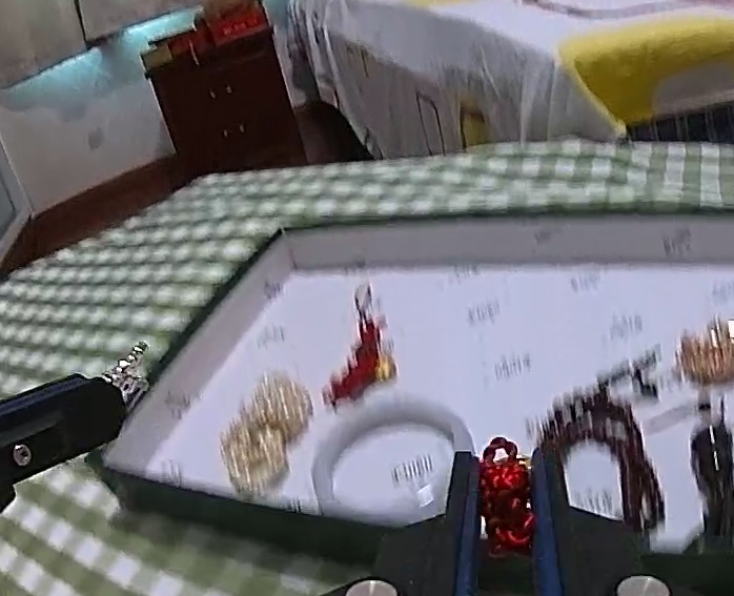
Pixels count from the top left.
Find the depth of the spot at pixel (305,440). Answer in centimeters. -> 29.6
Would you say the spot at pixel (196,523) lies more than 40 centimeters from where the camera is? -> Nope
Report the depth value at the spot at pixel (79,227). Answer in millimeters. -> 2338
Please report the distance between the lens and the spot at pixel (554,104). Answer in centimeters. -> 53.5
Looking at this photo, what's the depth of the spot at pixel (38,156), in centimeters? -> 239.6
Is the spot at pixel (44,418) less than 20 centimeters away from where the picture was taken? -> Yep
